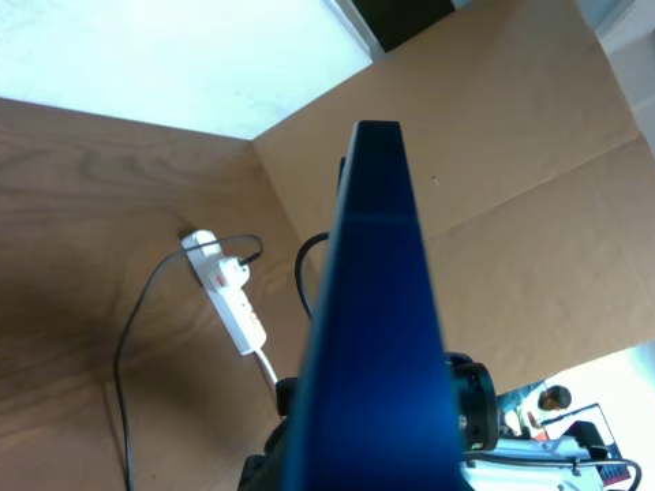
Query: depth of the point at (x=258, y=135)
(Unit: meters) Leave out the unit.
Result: 1.110
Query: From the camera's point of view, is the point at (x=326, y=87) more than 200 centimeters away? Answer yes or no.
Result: no
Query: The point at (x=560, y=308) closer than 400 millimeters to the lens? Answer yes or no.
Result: no
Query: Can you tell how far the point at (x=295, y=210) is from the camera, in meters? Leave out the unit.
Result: 1.108
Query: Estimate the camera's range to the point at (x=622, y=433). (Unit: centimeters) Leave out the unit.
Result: 319.0
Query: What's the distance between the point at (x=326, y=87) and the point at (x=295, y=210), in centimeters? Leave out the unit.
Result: 30.0
